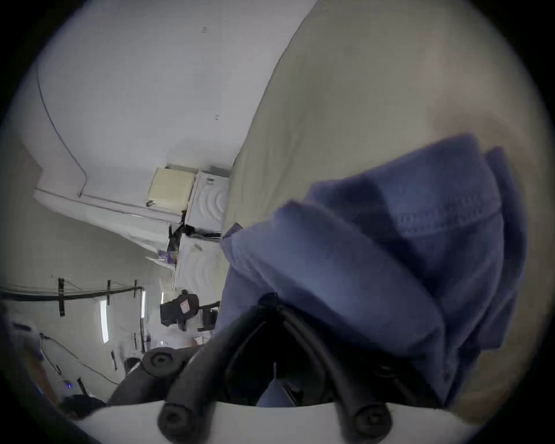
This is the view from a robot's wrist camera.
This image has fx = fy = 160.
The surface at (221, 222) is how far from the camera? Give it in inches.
54.3 inches.
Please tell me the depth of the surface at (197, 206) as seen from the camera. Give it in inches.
52.6 inches.
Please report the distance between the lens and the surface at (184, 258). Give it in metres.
1.160 metres.
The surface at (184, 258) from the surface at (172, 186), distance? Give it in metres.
0.771 metres.
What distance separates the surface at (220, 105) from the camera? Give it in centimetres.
89.9 centimetres.
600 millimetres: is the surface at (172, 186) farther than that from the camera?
Yes.
